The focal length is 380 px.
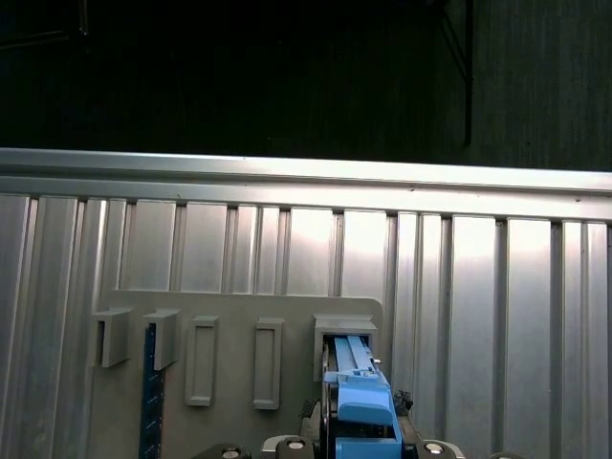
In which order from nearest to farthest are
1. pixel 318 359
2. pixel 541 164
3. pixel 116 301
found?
pixel 318 359
pixel 116 301
pixel 541 164

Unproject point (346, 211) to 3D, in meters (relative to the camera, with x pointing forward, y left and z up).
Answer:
(0.278, -0.030, 0.016)

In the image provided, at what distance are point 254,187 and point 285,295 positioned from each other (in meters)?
0.081

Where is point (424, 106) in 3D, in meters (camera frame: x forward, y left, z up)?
(1.045, -0.328, 0.352)

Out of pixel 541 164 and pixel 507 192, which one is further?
pixel 541 164

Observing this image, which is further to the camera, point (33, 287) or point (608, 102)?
point (608, 102)

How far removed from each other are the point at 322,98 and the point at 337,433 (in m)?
1.032

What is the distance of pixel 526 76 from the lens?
104.5 centimetres

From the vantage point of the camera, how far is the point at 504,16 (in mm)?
1053

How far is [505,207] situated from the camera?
277 millimetres

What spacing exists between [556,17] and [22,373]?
4.578 feet

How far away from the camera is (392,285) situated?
276 mm

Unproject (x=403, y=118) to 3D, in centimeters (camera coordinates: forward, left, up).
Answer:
(104.5, -27.0, 32.0)

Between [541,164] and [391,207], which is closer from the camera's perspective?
[391,207]

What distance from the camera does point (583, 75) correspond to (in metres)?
1.048

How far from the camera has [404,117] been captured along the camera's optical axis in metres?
1.045

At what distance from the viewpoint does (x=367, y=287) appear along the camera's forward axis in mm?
276

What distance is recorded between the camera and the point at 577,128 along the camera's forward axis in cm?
104.1

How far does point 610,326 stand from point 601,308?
0.047 ft

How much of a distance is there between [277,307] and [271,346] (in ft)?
0.088

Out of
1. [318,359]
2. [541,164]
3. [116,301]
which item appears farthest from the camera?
[541,164]

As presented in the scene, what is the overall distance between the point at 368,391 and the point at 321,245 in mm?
153

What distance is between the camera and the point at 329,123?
3.448 ft
